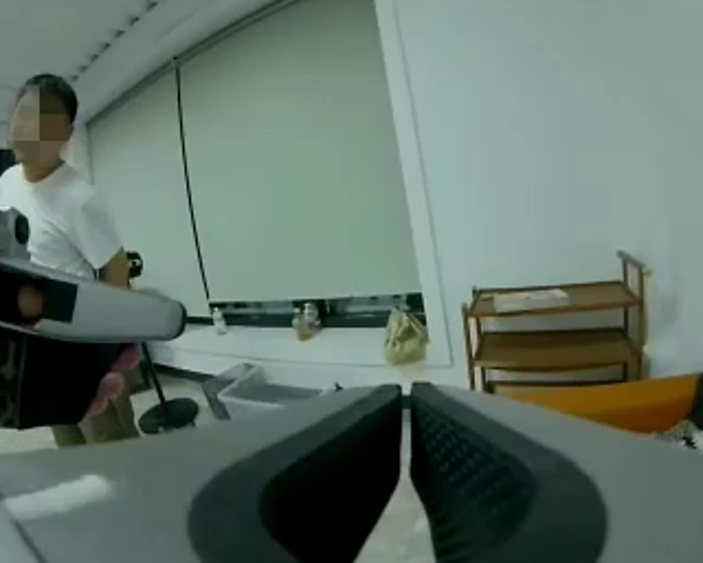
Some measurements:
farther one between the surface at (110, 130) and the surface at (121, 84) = surface at (110, 130)
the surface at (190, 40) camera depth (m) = 2.0
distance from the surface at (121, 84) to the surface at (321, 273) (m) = 2.5
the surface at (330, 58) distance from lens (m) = 1.7
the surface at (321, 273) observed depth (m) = 2.1
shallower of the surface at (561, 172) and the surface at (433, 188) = surface at (561, 172)
